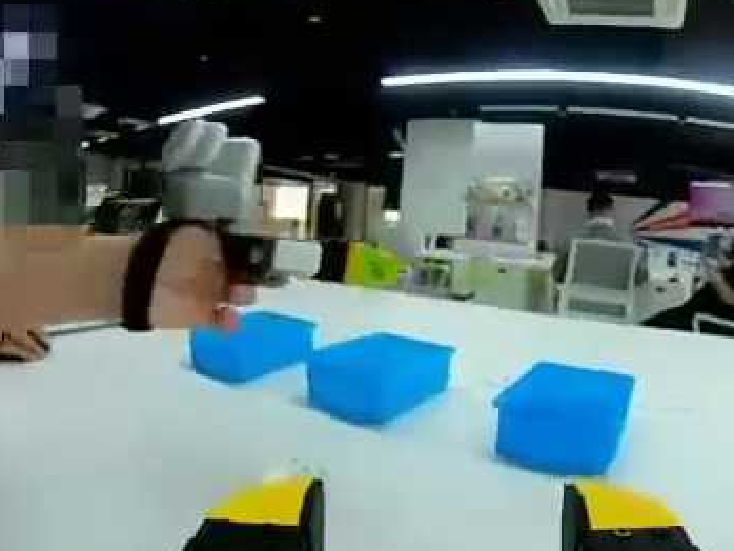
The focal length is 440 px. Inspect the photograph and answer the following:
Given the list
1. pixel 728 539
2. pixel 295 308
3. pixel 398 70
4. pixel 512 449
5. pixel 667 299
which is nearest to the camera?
pixel 728 539

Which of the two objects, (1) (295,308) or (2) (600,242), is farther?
(2) (600,242)

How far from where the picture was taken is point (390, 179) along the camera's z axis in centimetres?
452.9

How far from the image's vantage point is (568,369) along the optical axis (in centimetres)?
47.8

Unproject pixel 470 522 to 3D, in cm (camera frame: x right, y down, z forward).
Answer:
(6.8, 17.8, 27.6)

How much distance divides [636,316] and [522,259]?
1157 mm

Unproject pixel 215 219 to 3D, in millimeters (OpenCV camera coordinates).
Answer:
(-105, -38, 293)

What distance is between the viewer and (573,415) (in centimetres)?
33.2

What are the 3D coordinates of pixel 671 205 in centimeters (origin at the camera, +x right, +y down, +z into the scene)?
(336.4, -81.0, 405.6)

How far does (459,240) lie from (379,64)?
1.868 meters

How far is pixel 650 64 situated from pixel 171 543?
3918mm

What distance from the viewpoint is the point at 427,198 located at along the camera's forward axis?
14.933ft

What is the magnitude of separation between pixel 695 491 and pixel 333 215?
4.449 meters

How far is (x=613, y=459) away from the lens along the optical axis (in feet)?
1.047

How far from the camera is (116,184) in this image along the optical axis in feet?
15.289

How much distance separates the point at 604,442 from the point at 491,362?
354mm

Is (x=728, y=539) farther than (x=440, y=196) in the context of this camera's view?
No

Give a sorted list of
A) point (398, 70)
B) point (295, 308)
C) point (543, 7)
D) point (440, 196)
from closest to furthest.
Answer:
point (295, 308) < point (543, 7) < point (398, 70) < point (440, 196)

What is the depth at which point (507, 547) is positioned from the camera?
9.61 inches

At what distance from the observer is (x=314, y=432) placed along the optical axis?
0.416 metres

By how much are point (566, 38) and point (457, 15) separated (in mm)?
858

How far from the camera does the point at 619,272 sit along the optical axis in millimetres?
2404

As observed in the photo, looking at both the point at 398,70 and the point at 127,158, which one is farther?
the point at 127,158
